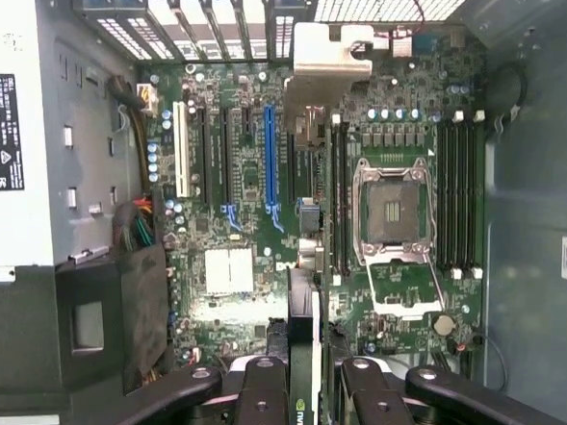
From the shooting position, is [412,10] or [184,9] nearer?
[184,9]

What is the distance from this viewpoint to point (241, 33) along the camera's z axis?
0.290 meters

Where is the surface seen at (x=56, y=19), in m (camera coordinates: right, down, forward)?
(-0.136, -0.116, 0.228)

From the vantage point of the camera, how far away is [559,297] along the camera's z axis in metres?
0.268

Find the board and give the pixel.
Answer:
(241, 261)

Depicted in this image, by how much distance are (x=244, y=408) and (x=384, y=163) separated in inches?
12.28

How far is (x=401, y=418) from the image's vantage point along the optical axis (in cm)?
7.7

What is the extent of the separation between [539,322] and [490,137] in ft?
0.559

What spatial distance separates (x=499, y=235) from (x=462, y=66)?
163 mm

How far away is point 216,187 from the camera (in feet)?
1.182

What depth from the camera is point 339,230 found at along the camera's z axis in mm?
363

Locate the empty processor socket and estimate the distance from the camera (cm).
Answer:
[393, 212], 36.3 cm

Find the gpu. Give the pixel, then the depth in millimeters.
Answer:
(304, 309), 135 millimeters

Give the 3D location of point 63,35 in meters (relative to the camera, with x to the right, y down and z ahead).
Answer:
(-0.136, -0.110, 0.234)

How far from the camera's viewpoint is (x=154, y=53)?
0.325 metres

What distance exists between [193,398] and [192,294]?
0.288m

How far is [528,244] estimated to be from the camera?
305 mm

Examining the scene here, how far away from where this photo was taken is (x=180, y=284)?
36.6 centimetres

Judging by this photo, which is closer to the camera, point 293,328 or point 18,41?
point 293,328
